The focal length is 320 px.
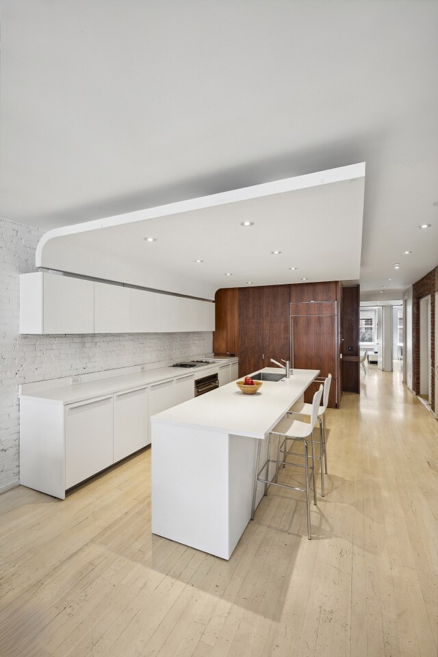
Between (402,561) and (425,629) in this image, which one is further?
(402,561)

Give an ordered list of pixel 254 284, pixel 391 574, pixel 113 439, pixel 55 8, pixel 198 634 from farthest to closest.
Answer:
pixel 254 284 > pixel 113 439 > pixel 391 574 > pixel 198 634 > pixel 55 8

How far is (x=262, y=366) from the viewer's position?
21.1 feet

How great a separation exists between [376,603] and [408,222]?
122 inches

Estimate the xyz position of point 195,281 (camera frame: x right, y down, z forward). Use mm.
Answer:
(-410, -814, 5547)

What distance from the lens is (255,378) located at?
435 cm

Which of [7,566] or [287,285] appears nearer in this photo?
[7,566]

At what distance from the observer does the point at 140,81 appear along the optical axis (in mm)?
1336

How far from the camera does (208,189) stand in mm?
2375

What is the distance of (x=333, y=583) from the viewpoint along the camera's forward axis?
189cm

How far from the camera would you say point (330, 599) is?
70.1 inches

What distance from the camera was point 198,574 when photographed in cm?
196

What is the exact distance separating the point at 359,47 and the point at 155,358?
14.1ft

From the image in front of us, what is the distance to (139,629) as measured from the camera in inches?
63.2

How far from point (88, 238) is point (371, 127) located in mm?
2325

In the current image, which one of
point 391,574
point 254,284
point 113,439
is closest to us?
point 391,574

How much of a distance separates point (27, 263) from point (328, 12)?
3061 millimetres

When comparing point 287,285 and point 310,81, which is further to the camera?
point 287,285

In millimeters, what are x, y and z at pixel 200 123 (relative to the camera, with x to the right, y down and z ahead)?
(-91, -1026, 1599)

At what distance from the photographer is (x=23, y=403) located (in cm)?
298

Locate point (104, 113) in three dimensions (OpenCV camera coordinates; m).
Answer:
(-0.55, -1.04, 1.54)

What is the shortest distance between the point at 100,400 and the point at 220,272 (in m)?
2.44

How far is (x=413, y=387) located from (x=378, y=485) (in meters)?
5.17
